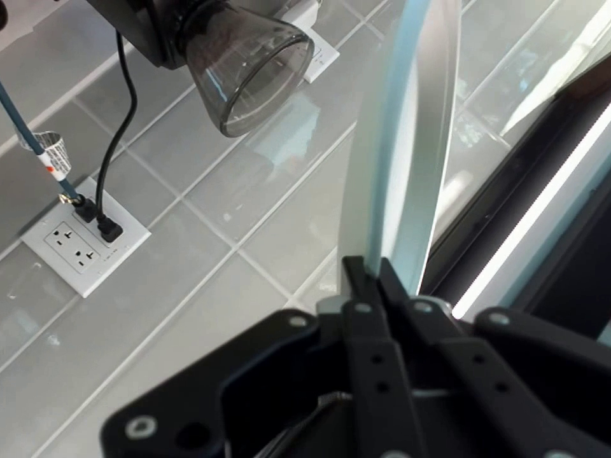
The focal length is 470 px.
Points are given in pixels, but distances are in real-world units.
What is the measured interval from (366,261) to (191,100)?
0.58m

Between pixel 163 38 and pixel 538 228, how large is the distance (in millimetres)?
405

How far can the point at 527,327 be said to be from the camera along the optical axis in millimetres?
118

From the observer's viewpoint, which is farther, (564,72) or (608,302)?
(564,72)

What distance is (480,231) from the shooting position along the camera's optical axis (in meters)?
0.65

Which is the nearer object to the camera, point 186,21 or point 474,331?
point 474,331

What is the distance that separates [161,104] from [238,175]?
150mm

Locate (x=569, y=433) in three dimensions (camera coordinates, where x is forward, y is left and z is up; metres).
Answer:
(0.076, -0.042, -0.033)

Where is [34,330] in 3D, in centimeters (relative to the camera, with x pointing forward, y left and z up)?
(56.2, 33.6, -12.6)

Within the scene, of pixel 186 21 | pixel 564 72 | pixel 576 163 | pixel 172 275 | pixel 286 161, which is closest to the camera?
pixel 576 163

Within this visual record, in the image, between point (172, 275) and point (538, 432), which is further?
point (172, 275)

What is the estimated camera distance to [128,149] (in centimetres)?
63.3

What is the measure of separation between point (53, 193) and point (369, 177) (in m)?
0.57

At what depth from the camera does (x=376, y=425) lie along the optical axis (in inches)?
3.01

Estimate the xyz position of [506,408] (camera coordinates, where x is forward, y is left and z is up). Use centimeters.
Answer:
(8.3, -3.5, -3.1)

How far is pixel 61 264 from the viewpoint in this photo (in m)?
0.58

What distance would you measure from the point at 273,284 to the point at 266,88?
264 mm

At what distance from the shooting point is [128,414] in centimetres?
8.7

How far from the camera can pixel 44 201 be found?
59.5 cm

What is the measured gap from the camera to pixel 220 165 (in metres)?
0.66

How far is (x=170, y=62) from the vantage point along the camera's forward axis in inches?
20.30

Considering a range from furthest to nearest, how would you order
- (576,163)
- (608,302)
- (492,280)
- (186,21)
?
(186,21) > (576,163) > (492,280) > (608,302)

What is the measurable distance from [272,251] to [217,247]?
7.6 cm
